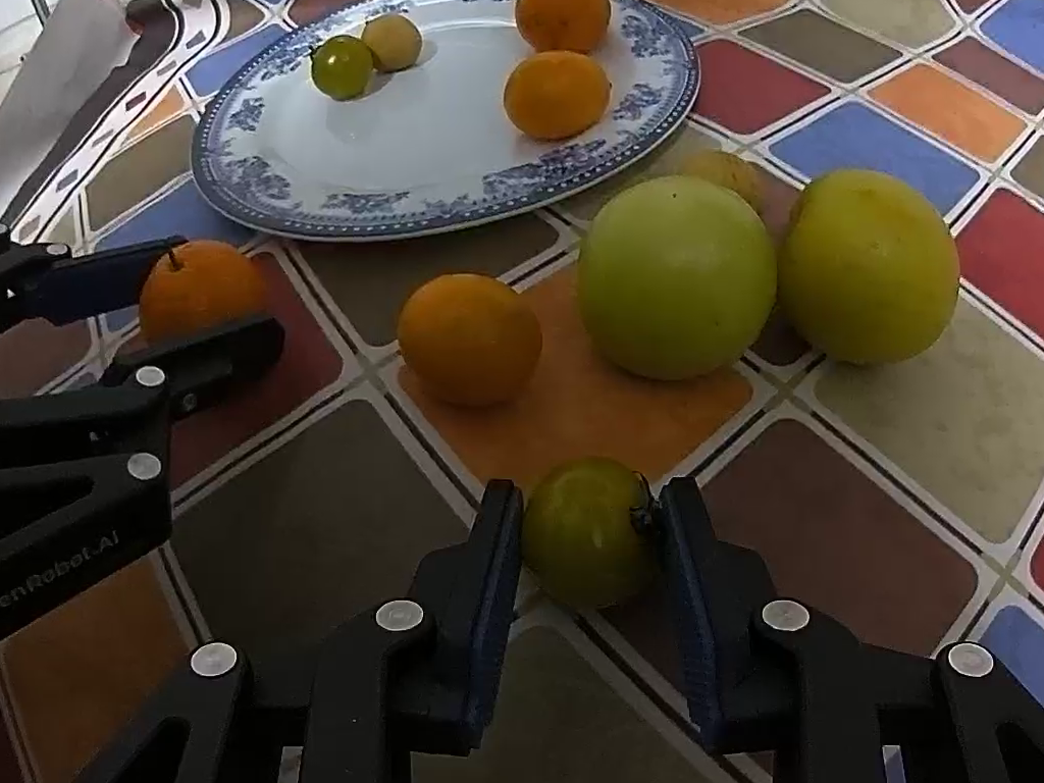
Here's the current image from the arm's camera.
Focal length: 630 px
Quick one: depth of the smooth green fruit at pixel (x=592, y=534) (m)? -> 0.11 metres
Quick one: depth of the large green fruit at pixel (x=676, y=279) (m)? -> 0.14 metres
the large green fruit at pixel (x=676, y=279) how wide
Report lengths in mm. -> 47 millimetres
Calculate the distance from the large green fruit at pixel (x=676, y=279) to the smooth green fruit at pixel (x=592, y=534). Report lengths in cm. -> 6 centimetres
